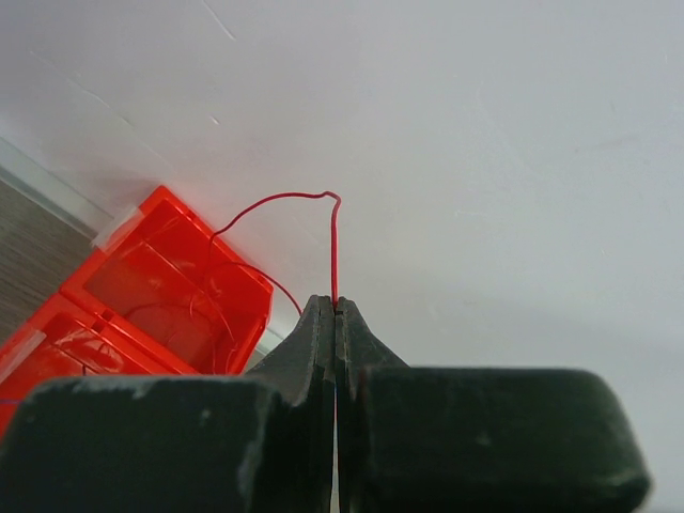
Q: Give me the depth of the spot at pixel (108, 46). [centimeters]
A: Looks like 26.6 centimeters.
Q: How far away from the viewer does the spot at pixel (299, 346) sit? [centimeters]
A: Somewhere near 9.9 centimeters.
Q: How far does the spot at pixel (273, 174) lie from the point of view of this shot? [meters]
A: About 0.318 meters.
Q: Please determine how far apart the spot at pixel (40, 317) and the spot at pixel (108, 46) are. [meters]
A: About 0.178 meters, straight-line.
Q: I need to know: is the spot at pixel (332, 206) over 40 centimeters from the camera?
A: no
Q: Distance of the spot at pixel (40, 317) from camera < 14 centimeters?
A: no
